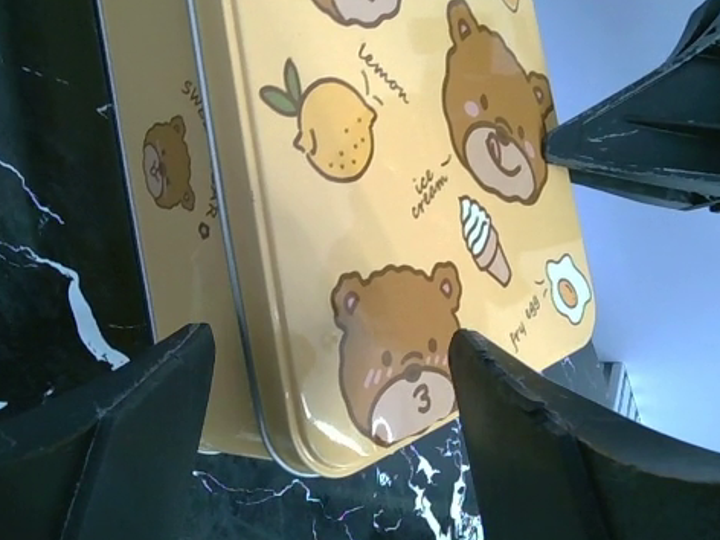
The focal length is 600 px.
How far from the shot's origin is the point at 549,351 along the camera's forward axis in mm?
238

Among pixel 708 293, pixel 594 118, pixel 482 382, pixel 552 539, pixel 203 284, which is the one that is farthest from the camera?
pixel 708 293

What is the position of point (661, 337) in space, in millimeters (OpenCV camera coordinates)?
(297, 67, 594)

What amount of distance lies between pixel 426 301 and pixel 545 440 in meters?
0.095

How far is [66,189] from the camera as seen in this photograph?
0.530 ft

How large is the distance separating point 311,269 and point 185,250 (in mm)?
35

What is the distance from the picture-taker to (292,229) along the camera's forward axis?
0.146 metres

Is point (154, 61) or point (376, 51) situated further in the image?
point (376, 51)

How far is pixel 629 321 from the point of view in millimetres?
596

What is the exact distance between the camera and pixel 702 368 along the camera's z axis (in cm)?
59.9

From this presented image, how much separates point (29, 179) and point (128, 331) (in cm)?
5.1

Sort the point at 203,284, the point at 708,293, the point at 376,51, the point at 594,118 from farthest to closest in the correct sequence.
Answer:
the point at 708,293 → the point at 594,118 → the point at 376,51 → the point at 203,284

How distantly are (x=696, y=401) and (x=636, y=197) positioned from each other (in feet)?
1.453

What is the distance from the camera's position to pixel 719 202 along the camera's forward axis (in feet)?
0.878

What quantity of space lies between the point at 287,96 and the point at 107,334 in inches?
3.34

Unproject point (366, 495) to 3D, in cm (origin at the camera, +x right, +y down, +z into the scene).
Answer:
(0.3, 9.8, 25.9)

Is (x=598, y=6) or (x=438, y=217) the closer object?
(x=438, y=217)

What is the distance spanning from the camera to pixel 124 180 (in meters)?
0.177

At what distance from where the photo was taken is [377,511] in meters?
0.265

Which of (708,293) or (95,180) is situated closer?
(95,180)

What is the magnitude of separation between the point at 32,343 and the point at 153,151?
0.060m

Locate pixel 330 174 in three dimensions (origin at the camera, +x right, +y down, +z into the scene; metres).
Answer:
(-0.008, -0.025, 0.157)

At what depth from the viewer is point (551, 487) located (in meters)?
0.087
